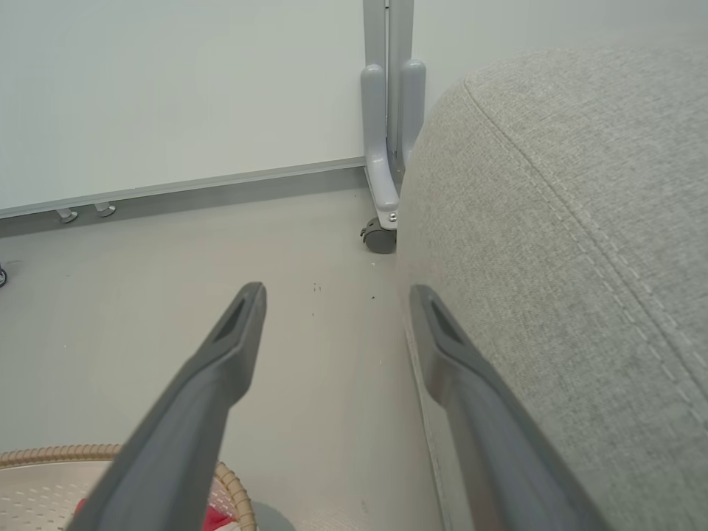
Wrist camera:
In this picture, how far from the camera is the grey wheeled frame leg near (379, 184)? About 62.0 cm.
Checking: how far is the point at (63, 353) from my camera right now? About 50.2 cm.
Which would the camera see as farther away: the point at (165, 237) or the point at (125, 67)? The point at (165, 237).
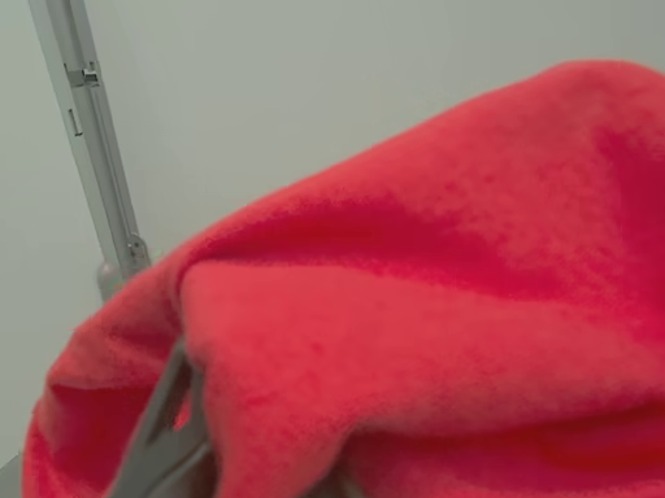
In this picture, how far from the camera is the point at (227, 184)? About 86.2 cm.
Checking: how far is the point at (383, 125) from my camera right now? About 74.1 cm.
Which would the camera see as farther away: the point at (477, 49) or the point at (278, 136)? The point at (278, 136).
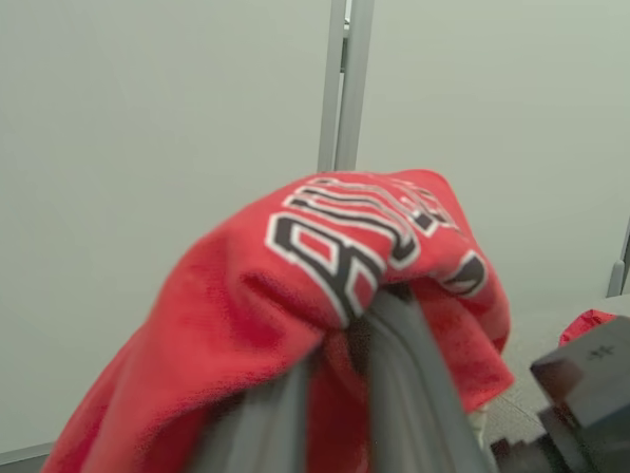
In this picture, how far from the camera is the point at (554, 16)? About 106.9 cm.
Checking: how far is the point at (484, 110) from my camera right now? About 105.3 cm.
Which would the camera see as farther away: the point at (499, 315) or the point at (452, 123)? The point at (452, 123).
